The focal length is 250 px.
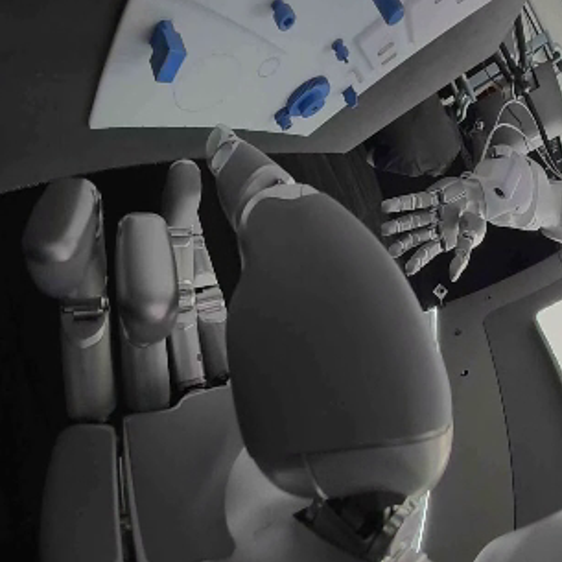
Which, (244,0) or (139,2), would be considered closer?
(139,2)

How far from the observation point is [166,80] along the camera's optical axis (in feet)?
0.354

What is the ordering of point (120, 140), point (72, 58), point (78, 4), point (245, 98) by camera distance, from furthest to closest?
1. point (245, 98)
2. point (120, 140)
3. point (72, 58)
4. point (78, 4)

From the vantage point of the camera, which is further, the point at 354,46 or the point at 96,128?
the point at 354,46

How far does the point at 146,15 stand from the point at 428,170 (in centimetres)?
160.2

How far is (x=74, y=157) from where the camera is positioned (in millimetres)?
148

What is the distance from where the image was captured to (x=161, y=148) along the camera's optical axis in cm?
22.1

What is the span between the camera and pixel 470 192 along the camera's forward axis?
340mm

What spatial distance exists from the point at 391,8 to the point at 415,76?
1.376 ft

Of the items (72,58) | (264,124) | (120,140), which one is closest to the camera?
(72,58)

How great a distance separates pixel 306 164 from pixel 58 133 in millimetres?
1124

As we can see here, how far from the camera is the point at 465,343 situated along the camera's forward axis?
214.8 centimetres

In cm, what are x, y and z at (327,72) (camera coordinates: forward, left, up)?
(25.3, -6.1, 19.7)

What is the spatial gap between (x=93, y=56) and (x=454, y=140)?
169.2cm

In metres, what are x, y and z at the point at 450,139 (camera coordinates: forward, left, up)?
(1.185, -1.022, 0.621)

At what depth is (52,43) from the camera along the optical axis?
65 millimetres

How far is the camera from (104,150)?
6.63 inches

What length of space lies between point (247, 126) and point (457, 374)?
2.457 meters

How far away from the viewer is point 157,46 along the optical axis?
99 millimetres

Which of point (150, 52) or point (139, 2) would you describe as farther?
point (150, 52)

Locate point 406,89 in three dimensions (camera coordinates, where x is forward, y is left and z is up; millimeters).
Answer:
(466, -302, 339)

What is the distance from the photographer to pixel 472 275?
2.621 m

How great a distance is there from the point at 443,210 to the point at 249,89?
32.8 centimetres
